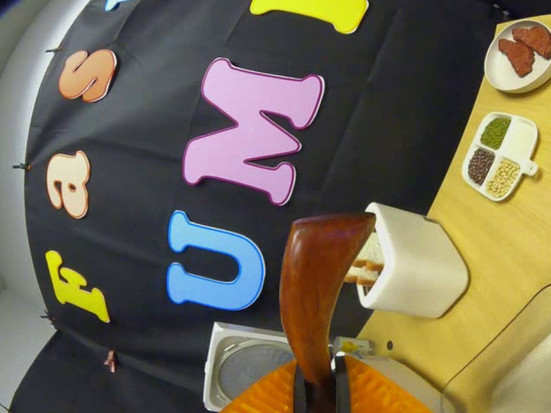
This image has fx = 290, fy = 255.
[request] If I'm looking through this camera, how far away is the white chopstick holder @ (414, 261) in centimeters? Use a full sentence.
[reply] Looking through the camera, the white chopstick holder @ (414, 261) is about 36.9 cm away.
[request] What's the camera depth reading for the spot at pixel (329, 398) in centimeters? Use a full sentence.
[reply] The camera is separated from the spot at pixel (329, 398) by 9.6 cm.
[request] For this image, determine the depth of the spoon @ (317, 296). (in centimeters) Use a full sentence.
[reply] From the viewpoint of this photo, the spoon @ (317, 296) is 9.3 cm away.
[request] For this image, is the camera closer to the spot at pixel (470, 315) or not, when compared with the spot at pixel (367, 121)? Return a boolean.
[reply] true
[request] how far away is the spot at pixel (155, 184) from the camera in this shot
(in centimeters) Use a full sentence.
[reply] The distance from the camera to the spot at pixel (155, 184) is 75.6 cm.
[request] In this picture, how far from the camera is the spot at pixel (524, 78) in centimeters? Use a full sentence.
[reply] Measured from the camera, the spot at pixel (524, 78) is 30.7 cm away.
